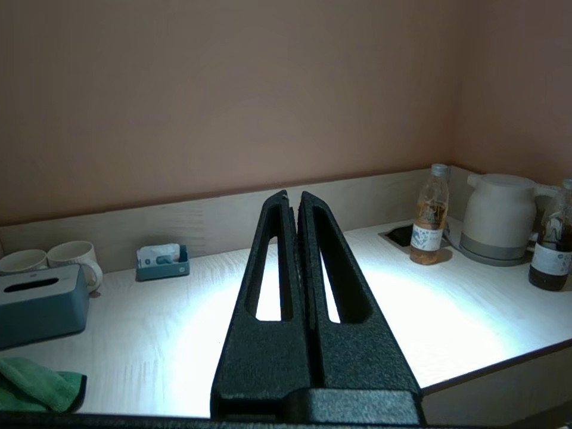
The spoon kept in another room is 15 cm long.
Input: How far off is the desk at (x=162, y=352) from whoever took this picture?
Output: Approximately 639 millimetres.
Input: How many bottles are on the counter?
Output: Two bottles
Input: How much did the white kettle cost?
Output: I can't tell the kettle's price from the photo.
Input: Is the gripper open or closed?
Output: The gripper is closed, with its two fingers together.
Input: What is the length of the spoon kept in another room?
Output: 15 cm
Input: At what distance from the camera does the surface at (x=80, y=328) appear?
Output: I'd estimate 675 millimetres.
